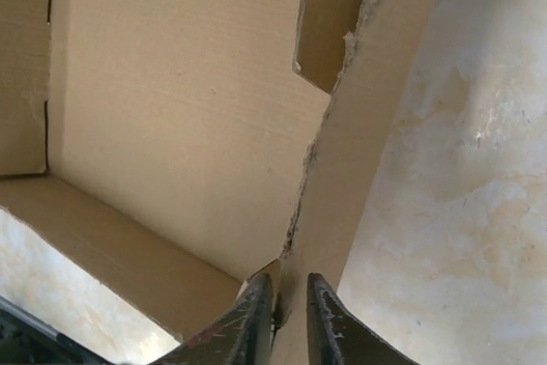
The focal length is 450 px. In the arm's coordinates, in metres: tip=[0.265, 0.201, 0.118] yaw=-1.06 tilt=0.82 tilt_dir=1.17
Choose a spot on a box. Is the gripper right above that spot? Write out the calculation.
Box: at (180, 164)
Going straight down, the gripper lands at: (401, 218)
Error right in the image ≈ -0.153 m
Error up in the image ≈ 0.017 m
Image right, in the arm's axes = (cos(yaw), sin(yaw)) = (cos(-1.06), sin(-1.06)) = (0.489, -0.872)
Image up, in the arm's axes = (-sin(yaw), cos(yaw)) = (0.872, 0.489)
Move = error right · image right + error up · image up = -0.153 · (0.489, -0.872) + 0.017 · (0.872, 0.489) = (-0.060, 0.142) m
Target = tip + move = (0.265, 0.201) + (-0.060, 0.142) = (0.205, 0.343) m
Length of the move = √((-0.060)² + 0.142²) = 0.154 m
Lined up (within 0.02 m)? 0.154 ≥ 0.02, so no
